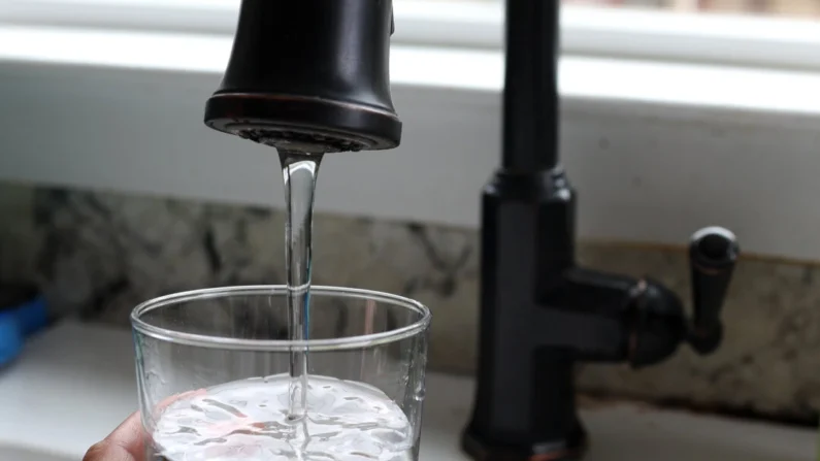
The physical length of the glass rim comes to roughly 9.4 centimetres.
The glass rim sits 42.1 centimetres from the camera.
